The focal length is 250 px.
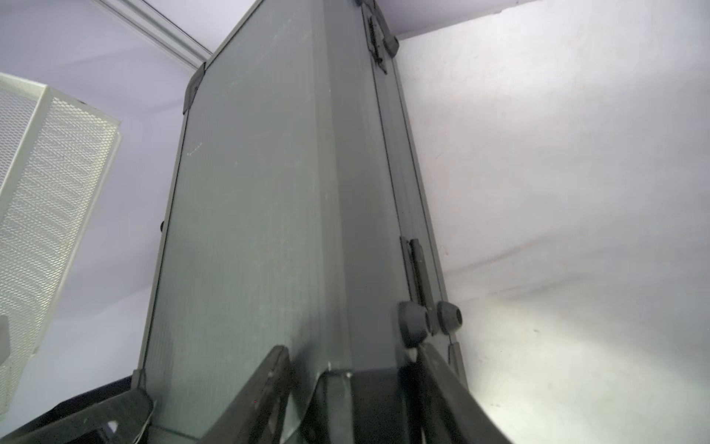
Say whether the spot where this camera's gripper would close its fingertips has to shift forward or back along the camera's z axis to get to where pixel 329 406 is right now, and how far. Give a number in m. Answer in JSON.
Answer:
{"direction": "back", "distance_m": 0.023}

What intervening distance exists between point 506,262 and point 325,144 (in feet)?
0.409

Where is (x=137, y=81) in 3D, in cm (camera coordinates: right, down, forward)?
(-34.6, -20.7, 40.3)

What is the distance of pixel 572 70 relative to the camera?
0.153 m

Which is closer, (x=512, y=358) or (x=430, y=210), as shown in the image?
(x=512, y=358)

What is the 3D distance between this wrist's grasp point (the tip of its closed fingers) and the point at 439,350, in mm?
42

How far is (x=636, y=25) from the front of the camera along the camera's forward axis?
0.459ft

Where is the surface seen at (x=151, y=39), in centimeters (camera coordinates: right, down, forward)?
(-31.7, -26.6, 39.4)

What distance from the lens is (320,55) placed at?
12.9 centimetres

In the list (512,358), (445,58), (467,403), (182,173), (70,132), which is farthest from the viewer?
(70,132)

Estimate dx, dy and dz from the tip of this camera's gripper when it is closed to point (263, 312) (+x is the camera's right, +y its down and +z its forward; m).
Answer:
(-0.039, -0.012, 0.014)

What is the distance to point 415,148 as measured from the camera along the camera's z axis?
20.4cm

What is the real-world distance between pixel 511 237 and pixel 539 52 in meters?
0.119

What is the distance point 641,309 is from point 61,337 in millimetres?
655

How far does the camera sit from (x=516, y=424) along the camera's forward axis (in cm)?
12.9

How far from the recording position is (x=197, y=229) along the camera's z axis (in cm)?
18.0

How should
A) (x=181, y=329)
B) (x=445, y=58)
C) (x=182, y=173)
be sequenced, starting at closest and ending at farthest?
(x=181, y=329)
(x=445, y=58)
(x=182, y=173)

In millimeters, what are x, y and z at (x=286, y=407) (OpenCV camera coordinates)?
(-23, 63, 88)

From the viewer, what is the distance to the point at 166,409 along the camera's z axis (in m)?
0.151

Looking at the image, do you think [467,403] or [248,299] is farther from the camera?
[248,299]

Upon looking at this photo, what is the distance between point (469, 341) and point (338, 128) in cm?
13.7

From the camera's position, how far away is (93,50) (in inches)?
14.22

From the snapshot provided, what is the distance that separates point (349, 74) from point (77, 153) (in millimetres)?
335

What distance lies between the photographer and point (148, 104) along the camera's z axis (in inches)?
16.50

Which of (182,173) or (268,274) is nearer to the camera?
(268,274)

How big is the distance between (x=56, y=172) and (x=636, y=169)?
0.483 m

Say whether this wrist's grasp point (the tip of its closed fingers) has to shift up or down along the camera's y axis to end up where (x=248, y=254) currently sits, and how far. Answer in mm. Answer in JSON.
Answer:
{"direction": "up", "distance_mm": 33}
